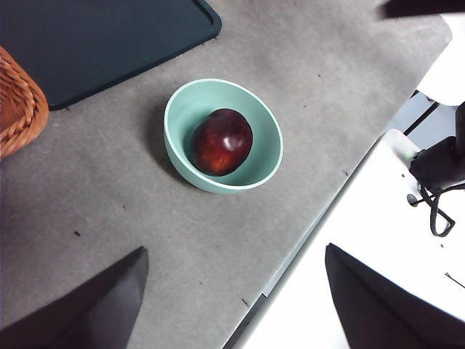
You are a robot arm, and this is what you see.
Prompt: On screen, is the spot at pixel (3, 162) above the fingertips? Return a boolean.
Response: True

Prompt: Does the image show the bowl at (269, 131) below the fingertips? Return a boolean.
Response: False

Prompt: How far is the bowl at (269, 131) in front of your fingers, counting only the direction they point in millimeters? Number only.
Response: 235

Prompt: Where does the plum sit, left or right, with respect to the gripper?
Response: left

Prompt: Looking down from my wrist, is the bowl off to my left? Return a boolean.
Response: False

